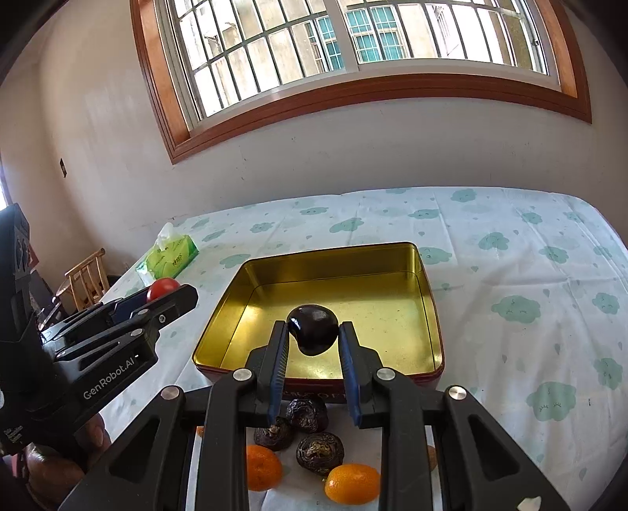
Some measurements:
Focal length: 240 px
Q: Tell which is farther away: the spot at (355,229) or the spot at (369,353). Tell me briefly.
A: The spot at (355,229), by depth.
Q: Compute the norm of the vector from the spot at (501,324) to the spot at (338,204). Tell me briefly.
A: About 42 cm.
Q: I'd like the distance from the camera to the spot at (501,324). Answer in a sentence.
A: It's about 20 cm away.
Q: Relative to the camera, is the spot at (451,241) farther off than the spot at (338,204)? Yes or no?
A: no
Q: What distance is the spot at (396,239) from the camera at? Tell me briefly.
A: Estimated at 38 cm.
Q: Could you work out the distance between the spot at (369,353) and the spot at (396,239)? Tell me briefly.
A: approx 32 cm
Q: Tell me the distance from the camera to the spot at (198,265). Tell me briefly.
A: Somewhere near 49 cm.
